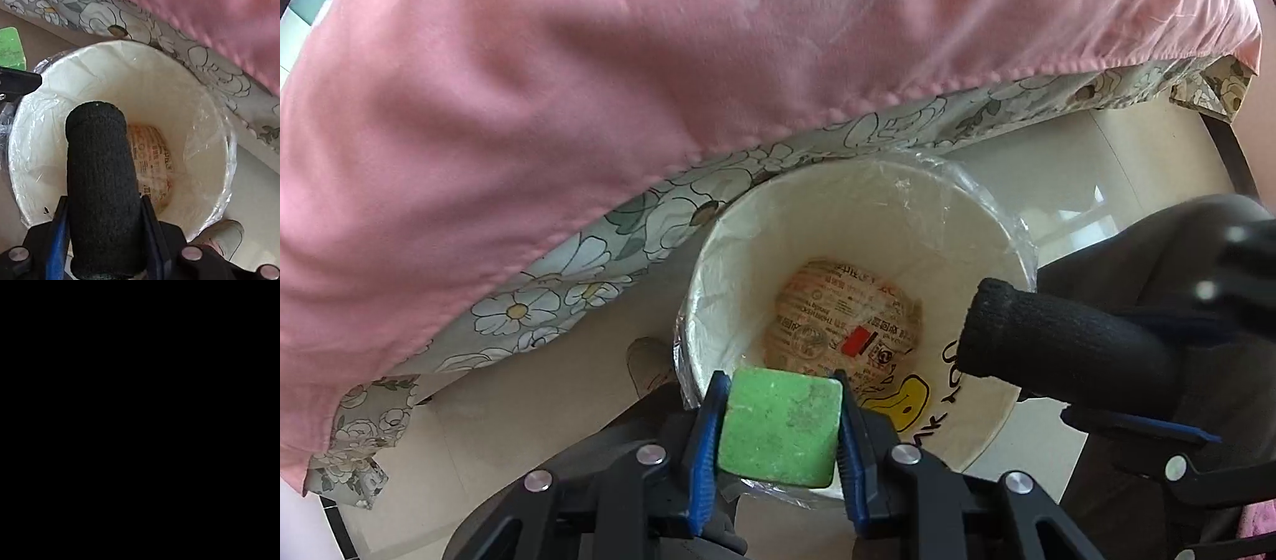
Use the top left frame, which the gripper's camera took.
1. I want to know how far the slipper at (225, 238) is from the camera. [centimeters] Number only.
47.3
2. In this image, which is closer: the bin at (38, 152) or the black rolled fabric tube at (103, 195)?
black rolled fabric tube
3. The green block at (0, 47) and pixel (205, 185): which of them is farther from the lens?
pixel (205, 185)
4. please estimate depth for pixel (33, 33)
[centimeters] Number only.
63.0
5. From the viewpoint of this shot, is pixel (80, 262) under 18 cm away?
yes
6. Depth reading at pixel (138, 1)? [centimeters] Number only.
18.7
